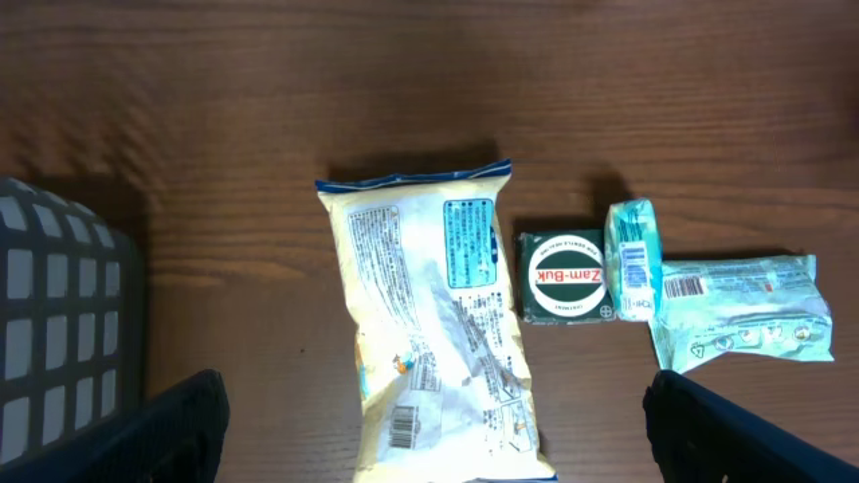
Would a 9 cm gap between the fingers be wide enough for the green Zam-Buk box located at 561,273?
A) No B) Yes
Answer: B)
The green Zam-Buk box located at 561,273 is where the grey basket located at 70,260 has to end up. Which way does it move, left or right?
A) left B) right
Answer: B)
